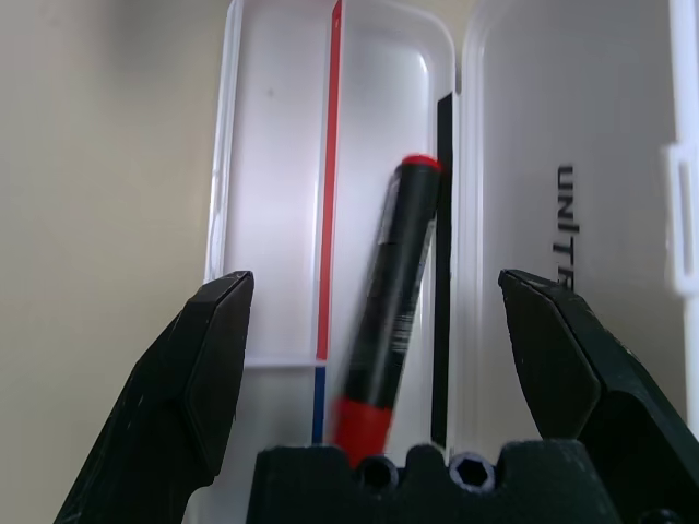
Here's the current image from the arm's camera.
Depth to the red marker, please. Answer in m. Answer "can't see it" if you can't see it.
The depth is 0.145 metres.
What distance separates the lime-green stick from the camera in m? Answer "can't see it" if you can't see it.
can't see it
